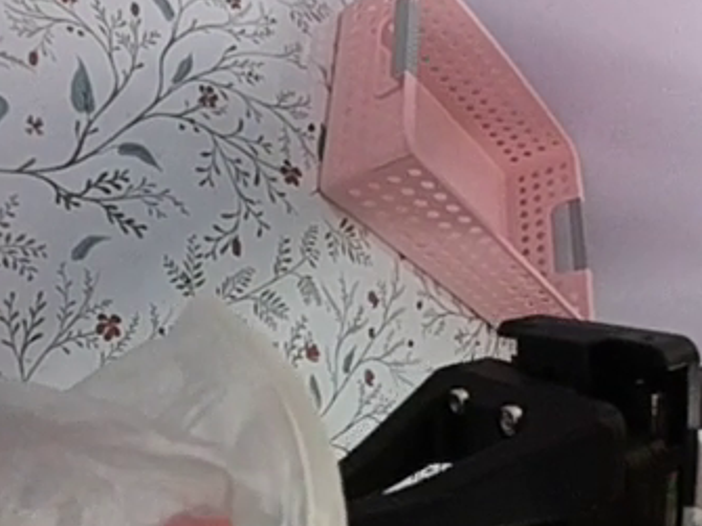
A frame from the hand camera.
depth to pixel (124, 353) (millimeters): 319
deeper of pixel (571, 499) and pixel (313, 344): pixel (313, 344)
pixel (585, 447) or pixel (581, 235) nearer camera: pixel (585, 447)
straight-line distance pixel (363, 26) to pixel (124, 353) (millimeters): 322
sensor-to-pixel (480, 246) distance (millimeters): 497
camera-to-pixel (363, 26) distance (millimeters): 522
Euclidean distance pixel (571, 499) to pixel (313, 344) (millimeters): 299
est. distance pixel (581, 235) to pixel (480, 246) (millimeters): 198
